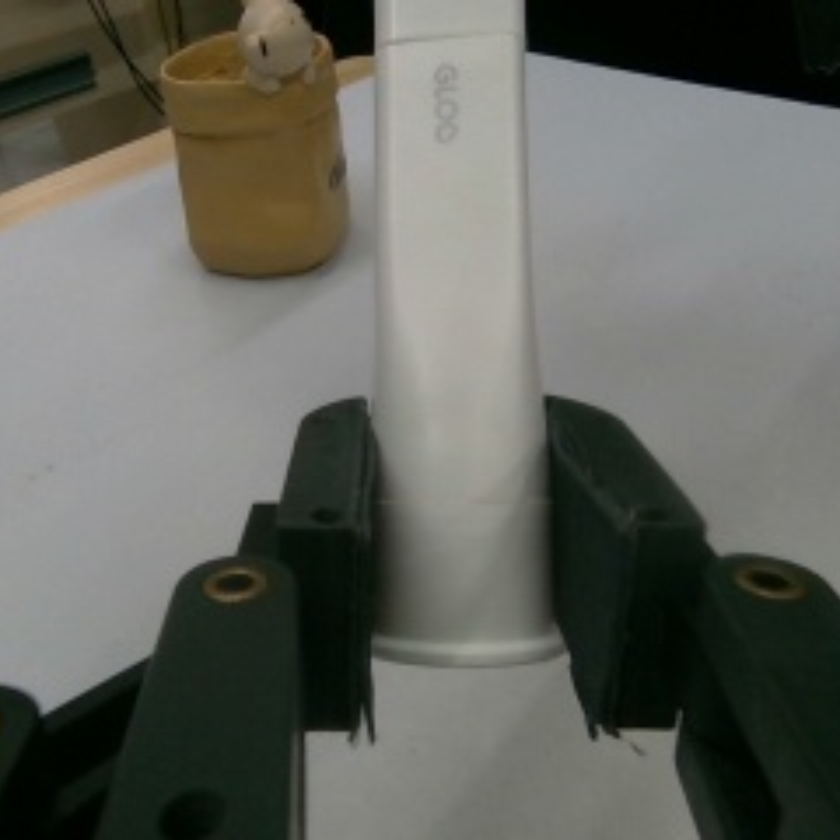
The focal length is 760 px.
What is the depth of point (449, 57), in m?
0.089
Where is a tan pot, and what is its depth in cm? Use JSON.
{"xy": [267, 166], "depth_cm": 28.8}
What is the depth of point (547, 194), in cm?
35.8
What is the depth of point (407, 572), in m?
0.083
